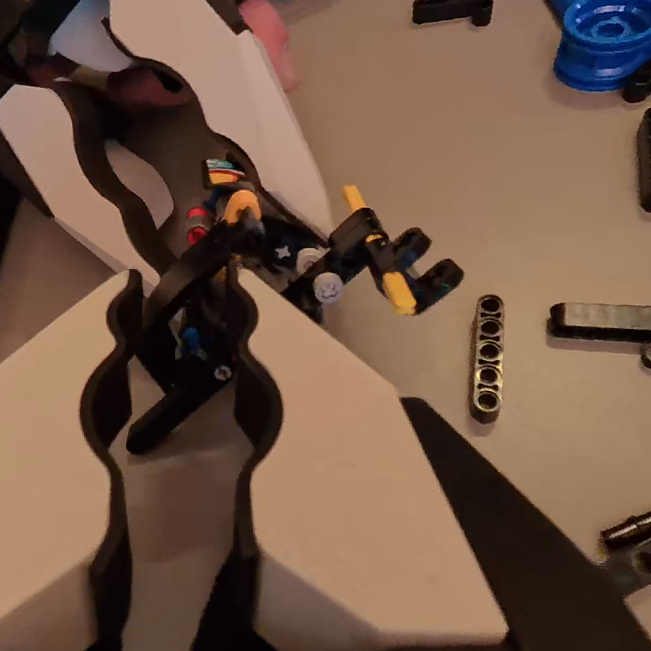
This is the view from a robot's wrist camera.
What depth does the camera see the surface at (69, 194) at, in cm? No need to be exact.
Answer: Roughly 19 cm from the viewpoint.
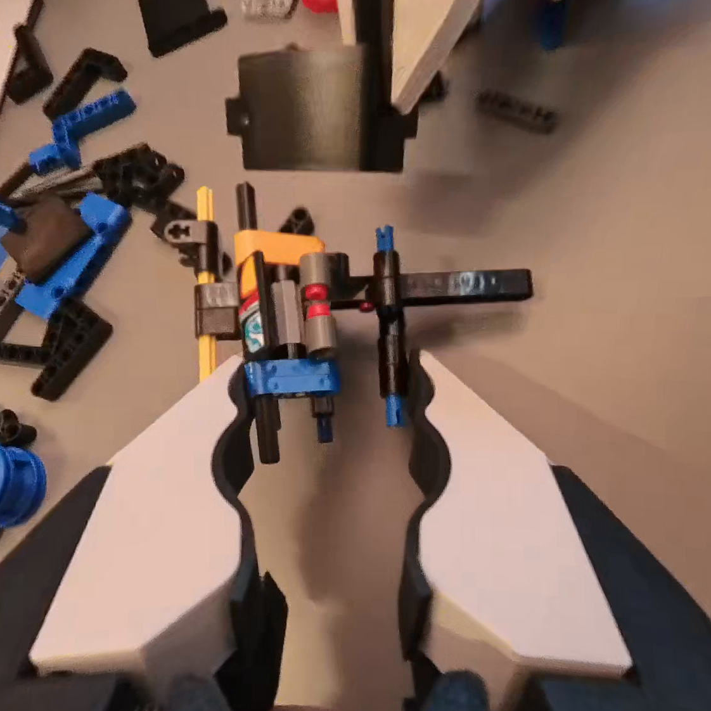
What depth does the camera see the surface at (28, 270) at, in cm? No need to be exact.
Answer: Roughly 21 cm from the viewpoint.
